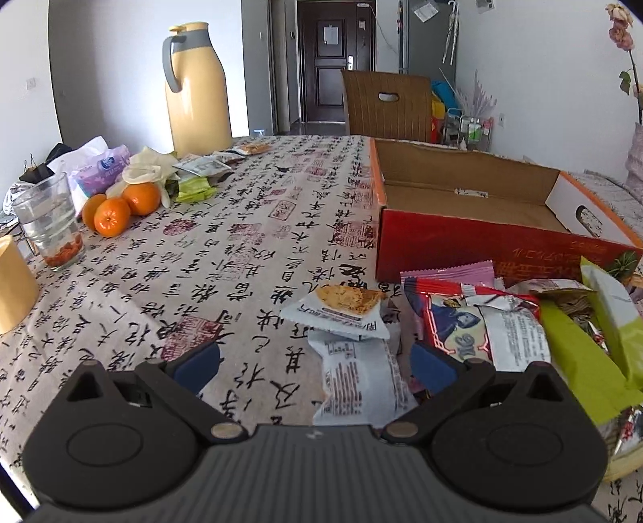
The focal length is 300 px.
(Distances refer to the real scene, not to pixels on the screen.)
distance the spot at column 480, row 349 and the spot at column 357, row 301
8.8 cm
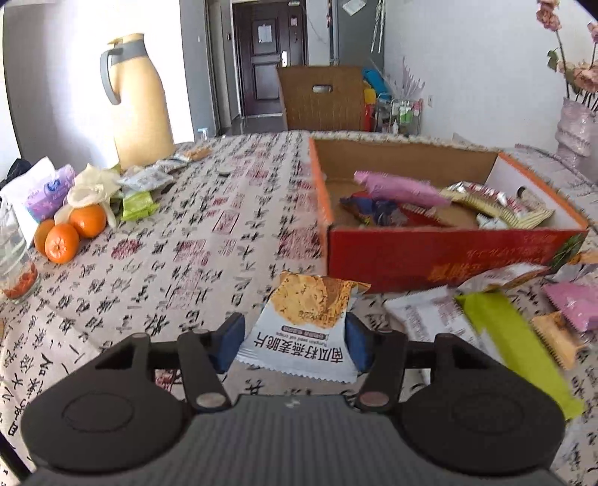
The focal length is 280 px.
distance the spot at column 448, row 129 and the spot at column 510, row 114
60.2 cm
